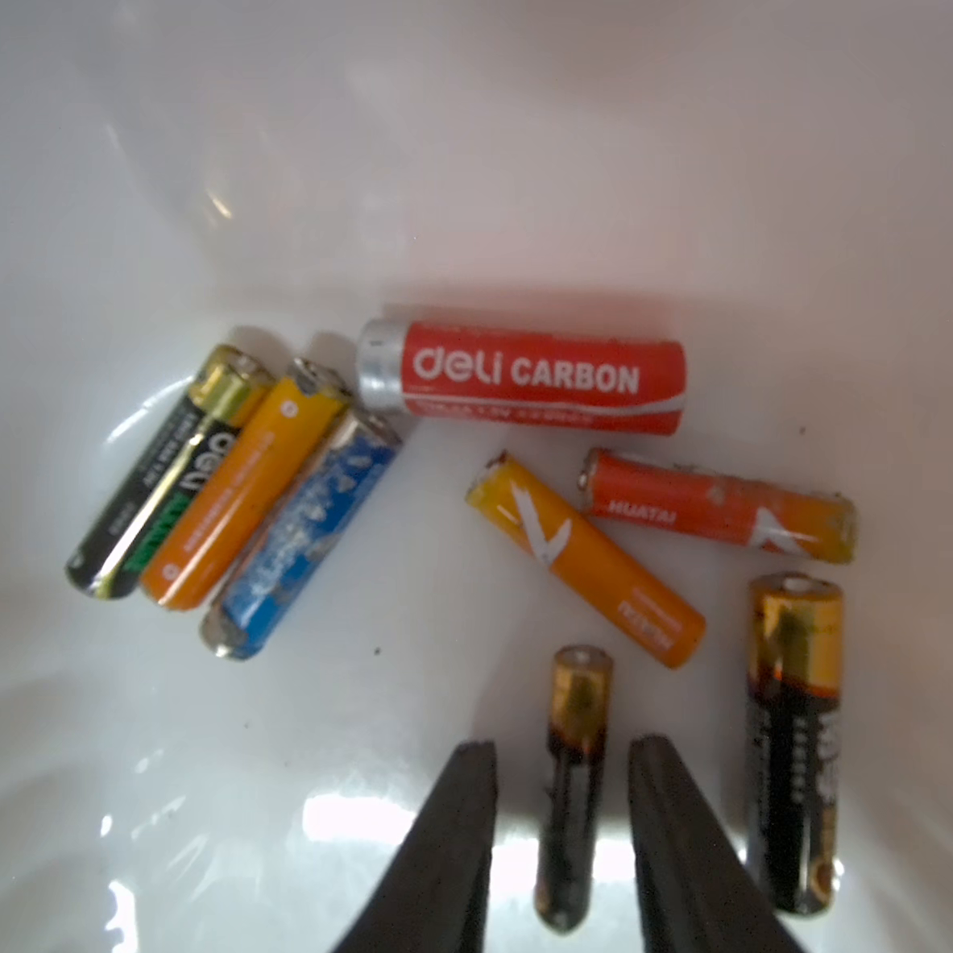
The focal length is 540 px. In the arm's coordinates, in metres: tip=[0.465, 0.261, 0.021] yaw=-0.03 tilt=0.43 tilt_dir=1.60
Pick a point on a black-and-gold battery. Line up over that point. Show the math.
Black-and-gold battery: at (576, 702)
Where the gripper would land: (559, 785)
Gap right in the picture ≈ 0.003 m
Gap up in the picture ≈ 0.015 m
Picture right, in the arm's axes = (cos(yaw), sin(yaw)) = (cos(-0.03), sin(-0.03)) = (1.000, -0.030)
Picture up, in the arm's axes = (-sin(yaw), cos(yaw)) = (0.030, 1.000)
Move = gap right · picture right + gap up · picture up = 0.003 · (1.000, -0.030) + 0.015 · (0.030, 1.000) = (0.003, 0.015) m
Goal = tip + move = (0.465, 0.261) + (0.003, 0.015) = (0.468, 0.276) m
Length of the move = √(0.003² + 0.015²) = 0.015 m
Lined up before moving (within 0.02 m)? 0.015 < 0.02, so yes
